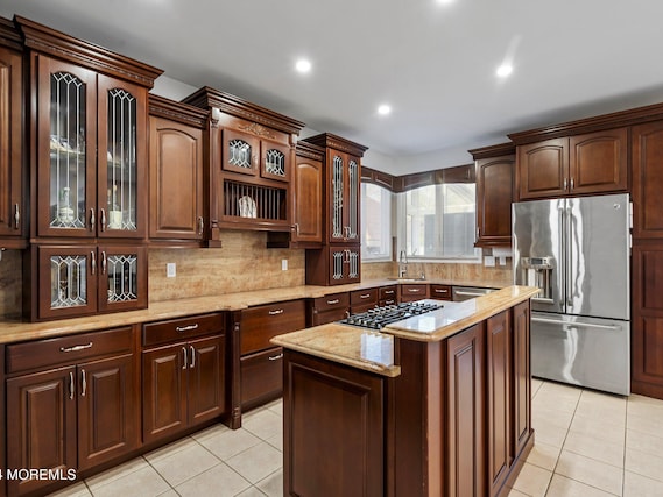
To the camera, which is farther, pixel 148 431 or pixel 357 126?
pixel 357 126

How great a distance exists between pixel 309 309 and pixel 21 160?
7.86 ft

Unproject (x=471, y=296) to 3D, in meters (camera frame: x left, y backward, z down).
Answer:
(-1.71, -4.27, 0.58)

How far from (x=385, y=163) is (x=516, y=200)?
211 centimetres

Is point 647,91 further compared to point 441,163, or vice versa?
point 441,163

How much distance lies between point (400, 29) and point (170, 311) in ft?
8.24

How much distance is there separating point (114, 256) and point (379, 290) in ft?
9.47

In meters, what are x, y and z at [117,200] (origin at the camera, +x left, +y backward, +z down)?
(1.48, -2.44, -0.33)

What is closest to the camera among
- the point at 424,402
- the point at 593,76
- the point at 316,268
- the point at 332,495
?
the point at 424,402

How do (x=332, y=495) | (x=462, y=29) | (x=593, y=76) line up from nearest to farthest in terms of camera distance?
(x=332, y=495), (x=462, y=29), (x=593, y=76)

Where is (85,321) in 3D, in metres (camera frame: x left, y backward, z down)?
(1.50, -2.15, 0.45)

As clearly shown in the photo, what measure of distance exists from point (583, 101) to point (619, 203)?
3.61 feet

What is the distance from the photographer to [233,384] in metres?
2.78

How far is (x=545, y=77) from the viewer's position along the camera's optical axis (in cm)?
301

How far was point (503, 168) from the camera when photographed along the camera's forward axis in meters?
4.25

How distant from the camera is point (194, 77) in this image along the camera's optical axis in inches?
120

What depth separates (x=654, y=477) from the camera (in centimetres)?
214

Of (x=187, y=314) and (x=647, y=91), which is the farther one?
(x=647, y=91)

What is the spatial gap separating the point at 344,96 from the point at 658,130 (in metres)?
2.90

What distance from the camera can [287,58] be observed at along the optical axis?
2.74m

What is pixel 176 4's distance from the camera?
213 cm

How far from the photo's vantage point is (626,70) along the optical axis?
290cm

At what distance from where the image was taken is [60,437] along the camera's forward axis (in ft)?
6.60
